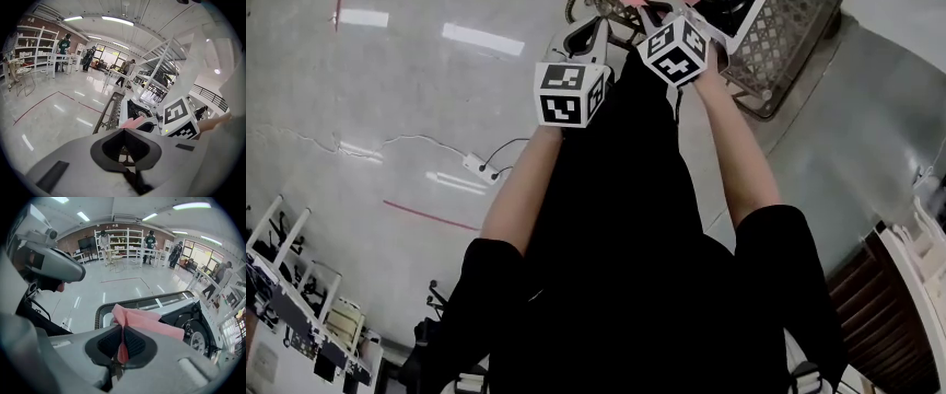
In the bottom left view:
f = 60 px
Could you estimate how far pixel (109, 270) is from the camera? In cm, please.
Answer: Looks like 209.9 cm.
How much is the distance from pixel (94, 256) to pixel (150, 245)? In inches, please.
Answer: That's roughly 143.0 in.
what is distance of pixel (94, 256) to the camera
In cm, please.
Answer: Estimated at 341.7 cm.
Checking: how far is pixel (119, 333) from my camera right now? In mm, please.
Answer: I'd say 94 mm.
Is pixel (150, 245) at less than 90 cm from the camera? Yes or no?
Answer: no
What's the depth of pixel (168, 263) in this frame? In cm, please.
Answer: Pixel (168, 263) sits about 316.0 cm away.
